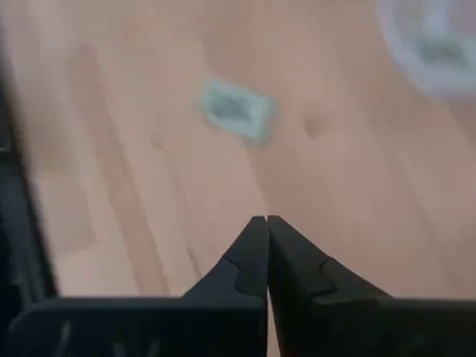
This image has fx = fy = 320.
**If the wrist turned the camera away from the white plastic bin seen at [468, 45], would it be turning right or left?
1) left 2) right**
1

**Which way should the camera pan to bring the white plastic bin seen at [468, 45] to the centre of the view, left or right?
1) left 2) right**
2

